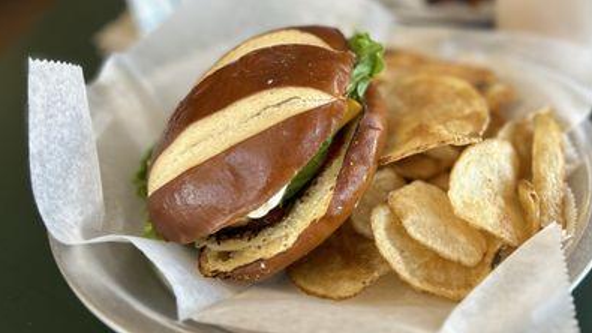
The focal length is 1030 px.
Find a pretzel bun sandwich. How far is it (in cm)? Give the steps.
Position in the image: (270, 152)
Edge pixels: (192, 242), (366, 35)
Size in the image = √((366 - 192)² + (242 - 35)²) = 270 px
Physical size ≈ 11.5 cm
Depth = focal length · physical size / size in the image = 1030 · 11.5 / 270 = 43.9 cm
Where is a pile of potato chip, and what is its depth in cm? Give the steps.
Position in the image: (447, 186)
Edge pixels: (339, 297), (540, 111)
Size in the image = √((540 - 339)² + (297 - 111)²) = 274 px
Physical size ≈ 12.5 cm
Depth = focal length · physical size / size in the image = 1030 · 12.5 / 274 = 47.0 cm
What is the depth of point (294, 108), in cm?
43.0
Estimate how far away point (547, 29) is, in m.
0.642
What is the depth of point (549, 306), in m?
0.397
